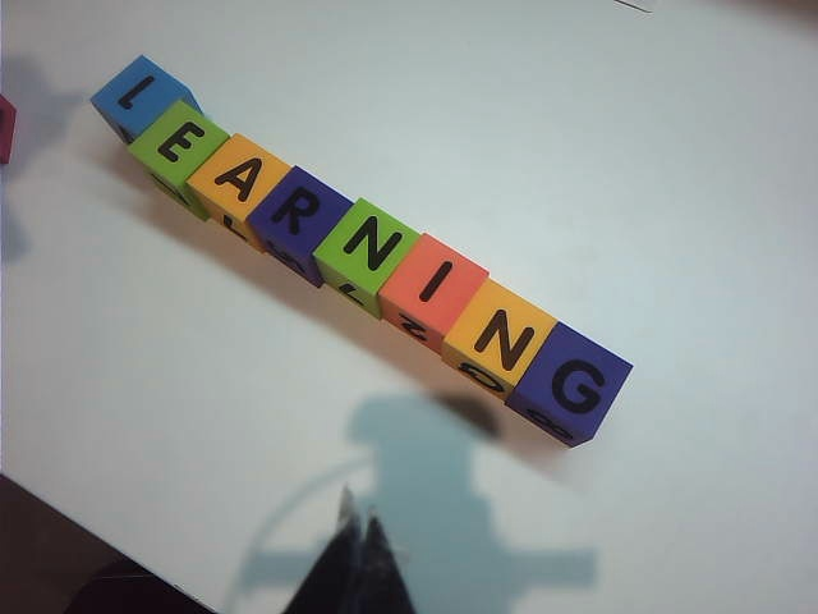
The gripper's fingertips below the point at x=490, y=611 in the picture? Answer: no
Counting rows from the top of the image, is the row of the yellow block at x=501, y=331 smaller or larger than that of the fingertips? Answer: smaller
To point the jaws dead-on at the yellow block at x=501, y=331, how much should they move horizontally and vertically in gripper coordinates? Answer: 5.5 centimetres right and 11.4 centimetres down
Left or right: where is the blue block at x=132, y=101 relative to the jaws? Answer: left
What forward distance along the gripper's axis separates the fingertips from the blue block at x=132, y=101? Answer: approximately 35.4 centimetres
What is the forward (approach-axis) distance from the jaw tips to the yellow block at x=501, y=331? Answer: approximately 22.8 centimetres
